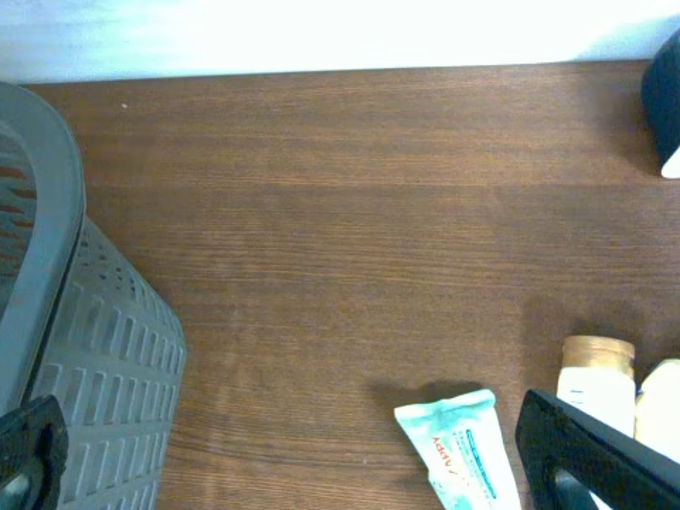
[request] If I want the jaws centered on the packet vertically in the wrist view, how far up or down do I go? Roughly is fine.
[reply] Down by 208 millimeters.
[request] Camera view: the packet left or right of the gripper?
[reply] Right.
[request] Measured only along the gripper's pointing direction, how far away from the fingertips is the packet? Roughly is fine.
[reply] ~192 millimeters.
